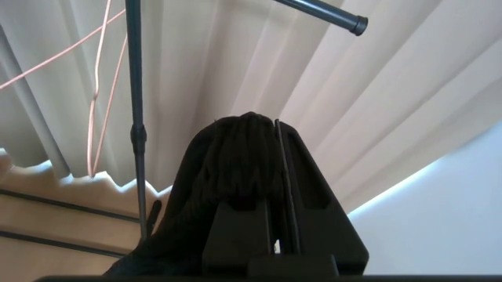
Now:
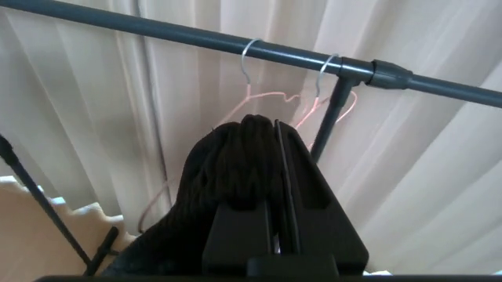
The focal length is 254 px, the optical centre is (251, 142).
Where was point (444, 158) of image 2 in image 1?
[317, 96]
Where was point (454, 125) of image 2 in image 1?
[322, 59]
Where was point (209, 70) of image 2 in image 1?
out of view
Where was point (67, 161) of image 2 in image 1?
out of view
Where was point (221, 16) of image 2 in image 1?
out of view
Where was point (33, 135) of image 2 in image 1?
out of view
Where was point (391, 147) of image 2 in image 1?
[270, 80]
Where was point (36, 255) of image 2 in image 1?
out of view
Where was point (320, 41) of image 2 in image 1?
out of view
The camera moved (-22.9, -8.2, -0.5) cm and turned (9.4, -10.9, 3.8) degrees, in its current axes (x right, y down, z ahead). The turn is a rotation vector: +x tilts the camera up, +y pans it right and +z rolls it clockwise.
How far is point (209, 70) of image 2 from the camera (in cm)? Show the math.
In image 1: out of view, so can't triangulate
Depth ≈ 66.5 cm
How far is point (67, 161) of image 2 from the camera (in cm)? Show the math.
In image 1: out of view, so can't triangulate
Depth ≈ 106.6 cm
